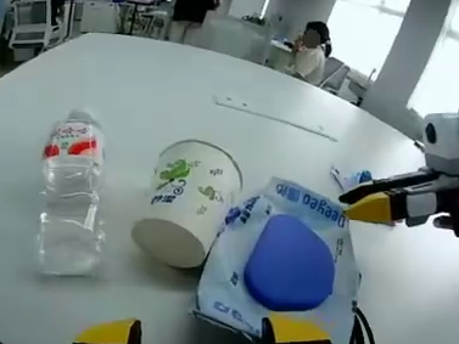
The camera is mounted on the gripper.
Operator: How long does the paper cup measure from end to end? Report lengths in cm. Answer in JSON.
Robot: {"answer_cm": 9.5}
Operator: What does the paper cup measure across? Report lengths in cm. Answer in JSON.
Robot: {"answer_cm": 5.5}
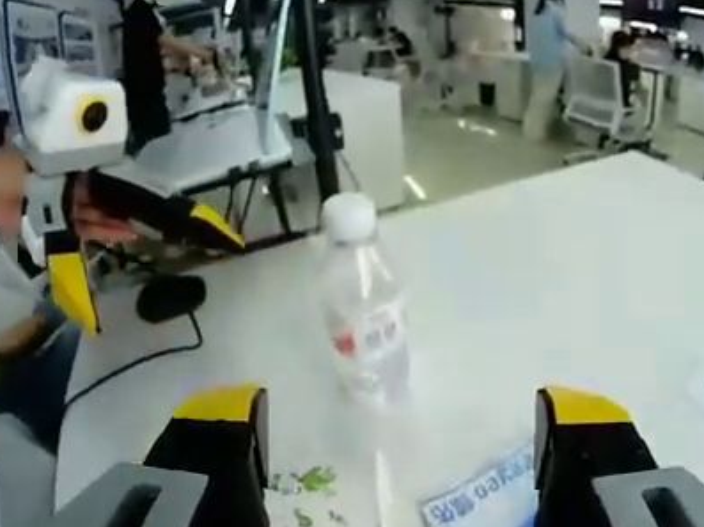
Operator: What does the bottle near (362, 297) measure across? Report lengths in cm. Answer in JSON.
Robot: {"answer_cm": 5.3}
